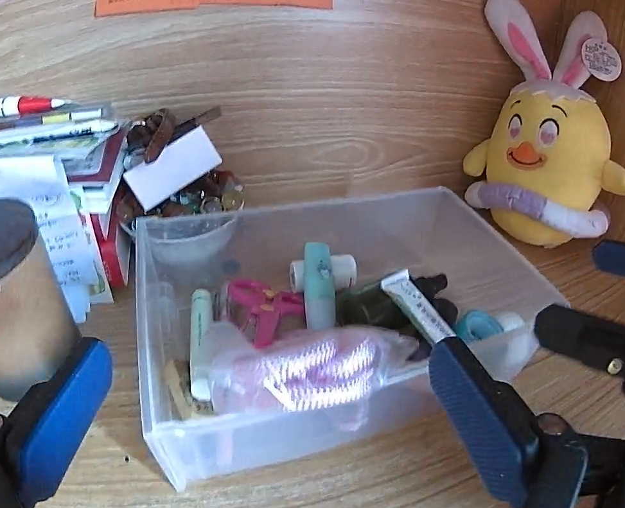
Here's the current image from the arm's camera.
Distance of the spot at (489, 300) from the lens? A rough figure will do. 30 cm
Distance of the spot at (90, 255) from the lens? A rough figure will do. 26 cm
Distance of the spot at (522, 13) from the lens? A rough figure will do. 32 cm
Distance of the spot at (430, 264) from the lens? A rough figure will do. 36 cm
